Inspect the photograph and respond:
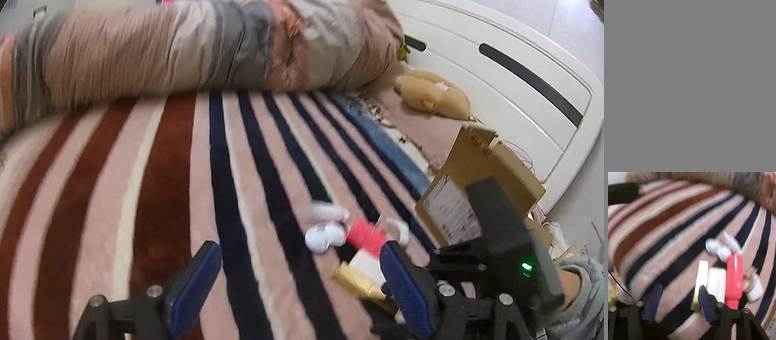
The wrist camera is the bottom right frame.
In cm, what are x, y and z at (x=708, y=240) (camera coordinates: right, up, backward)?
(3.9, 3.6, -21.5)

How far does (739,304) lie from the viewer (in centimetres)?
14.2

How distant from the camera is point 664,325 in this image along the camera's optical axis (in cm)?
12.6

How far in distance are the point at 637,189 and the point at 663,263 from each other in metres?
0.15

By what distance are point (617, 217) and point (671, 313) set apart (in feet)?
1.43

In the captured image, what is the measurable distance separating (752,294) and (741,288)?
0.04 m

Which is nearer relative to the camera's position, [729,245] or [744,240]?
[729,245]

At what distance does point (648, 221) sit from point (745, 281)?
301 mm

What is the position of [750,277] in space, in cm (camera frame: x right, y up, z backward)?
(10.5, -3.5, -14.0)

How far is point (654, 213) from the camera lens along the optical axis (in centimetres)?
27.9

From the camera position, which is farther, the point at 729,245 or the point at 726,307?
the point at 729,245

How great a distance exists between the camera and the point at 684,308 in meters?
0.14

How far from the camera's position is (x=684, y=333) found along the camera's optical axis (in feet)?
0.39

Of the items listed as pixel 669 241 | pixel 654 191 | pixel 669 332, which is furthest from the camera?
pixel 654 191

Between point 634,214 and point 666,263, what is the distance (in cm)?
27.1

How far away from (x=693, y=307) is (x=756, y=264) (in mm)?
173

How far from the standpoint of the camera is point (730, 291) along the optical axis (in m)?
0.14

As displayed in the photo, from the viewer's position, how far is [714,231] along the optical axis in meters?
0.23

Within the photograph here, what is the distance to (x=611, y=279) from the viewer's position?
54.1 centimetres

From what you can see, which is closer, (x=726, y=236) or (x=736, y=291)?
(x=736, y=291)

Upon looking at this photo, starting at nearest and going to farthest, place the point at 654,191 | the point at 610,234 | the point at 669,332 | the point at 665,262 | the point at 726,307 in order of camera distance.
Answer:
the point at 726,307
the point at 669,332
the point at 665,262
the point at 610,234
the point at 654,191

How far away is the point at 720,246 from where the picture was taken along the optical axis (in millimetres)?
198

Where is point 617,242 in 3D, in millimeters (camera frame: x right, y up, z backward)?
(-232, 50, -224)
